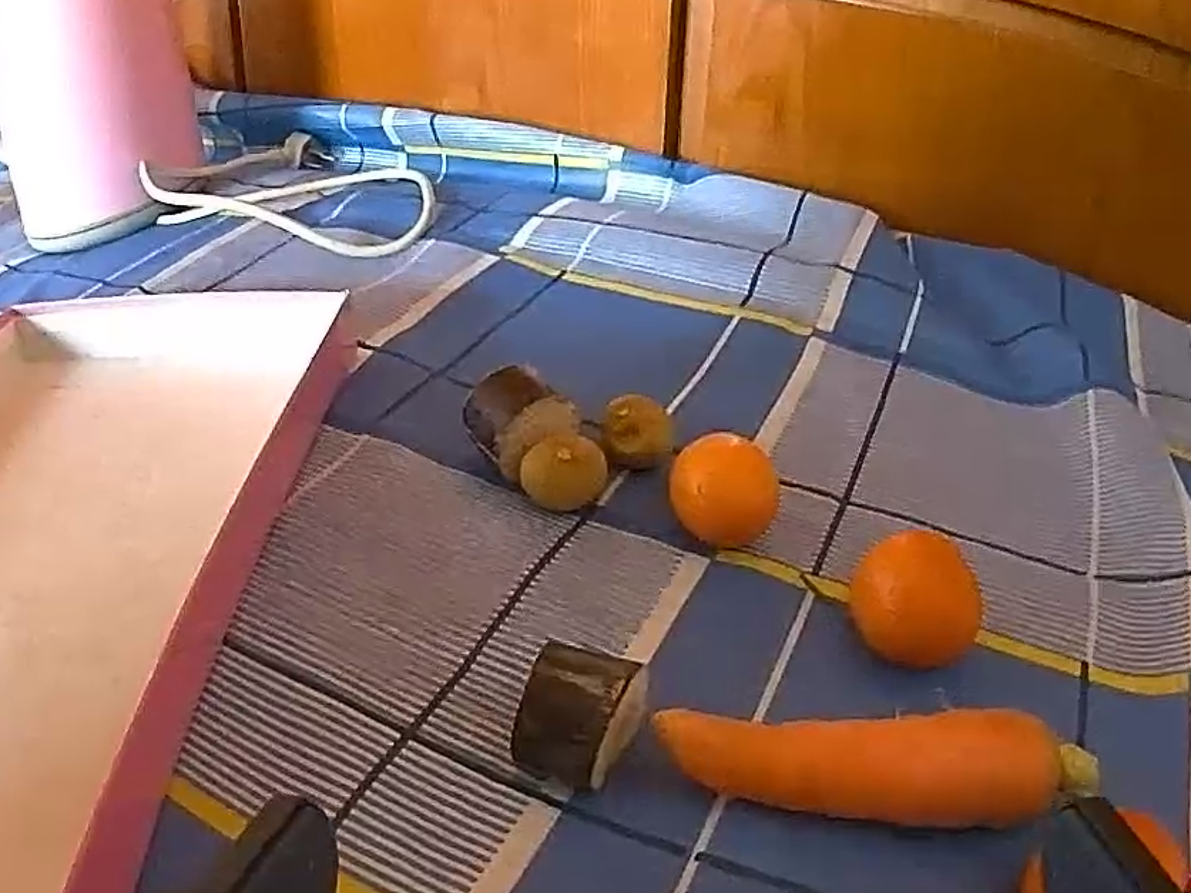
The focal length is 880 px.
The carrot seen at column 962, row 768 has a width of 2.4 centimeters.
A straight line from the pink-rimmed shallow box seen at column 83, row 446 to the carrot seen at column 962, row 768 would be 33.1 centimeters long.
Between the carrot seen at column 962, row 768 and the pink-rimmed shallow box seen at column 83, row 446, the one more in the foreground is the carrot.
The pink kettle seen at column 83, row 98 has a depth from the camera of 39.8 centimeters.
